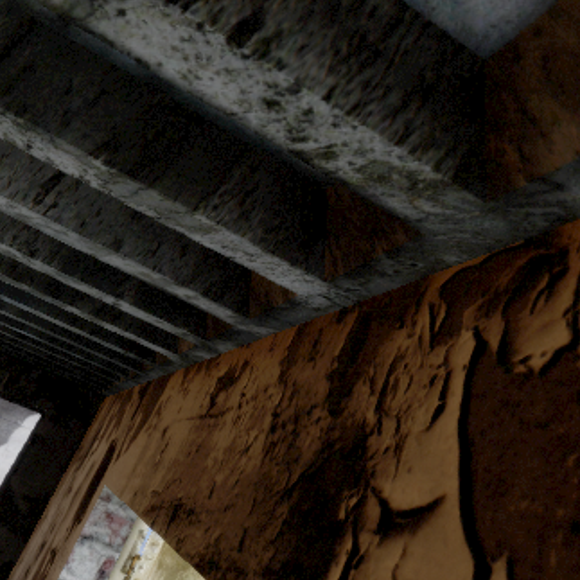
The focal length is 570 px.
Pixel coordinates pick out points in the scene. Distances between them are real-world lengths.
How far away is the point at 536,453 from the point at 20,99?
3.35 ft

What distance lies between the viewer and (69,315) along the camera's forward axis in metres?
3.02

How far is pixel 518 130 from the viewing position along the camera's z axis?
0.69m

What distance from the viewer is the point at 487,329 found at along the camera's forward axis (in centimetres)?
79

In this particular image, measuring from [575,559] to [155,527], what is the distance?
164 centimetres

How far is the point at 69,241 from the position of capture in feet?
5.53

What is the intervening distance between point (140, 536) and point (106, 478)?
354 mm

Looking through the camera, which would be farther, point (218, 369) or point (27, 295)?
point (27, 295)

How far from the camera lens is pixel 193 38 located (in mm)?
683

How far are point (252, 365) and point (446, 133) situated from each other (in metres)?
1.21

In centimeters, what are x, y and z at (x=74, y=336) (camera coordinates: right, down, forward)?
(-122, 24, 352)

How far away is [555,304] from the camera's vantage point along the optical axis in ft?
2.24

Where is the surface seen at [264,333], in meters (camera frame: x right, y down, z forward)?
(-0.07, 0.12, 1.79)

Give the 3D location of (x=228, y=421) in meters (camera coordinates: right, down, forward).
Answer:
(-0.17, 0.37, 1.76)

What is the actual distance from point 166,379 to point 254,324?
64.9 inches

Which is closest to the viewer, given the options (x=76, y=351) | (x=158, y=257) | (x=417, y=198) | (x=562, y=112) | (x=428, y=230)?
(x=562, y=112)

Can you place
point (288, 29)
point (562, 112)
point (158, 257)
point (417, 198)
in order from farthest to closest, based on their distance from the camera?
point (158, 257) > point (417, 198) > point (288, 29) > point (562, 112)

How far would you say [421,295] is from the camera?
1015 millimetres

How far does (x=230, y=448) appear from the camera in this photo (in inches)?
63.7

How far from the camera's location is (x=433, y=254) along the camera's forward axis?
941 millimetres

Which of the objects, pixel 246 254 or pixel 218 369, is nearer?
pixel 246 254

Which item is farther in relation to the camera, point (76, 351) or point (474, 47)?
point (76, 351)

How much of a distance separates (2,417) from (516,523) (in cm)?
1639
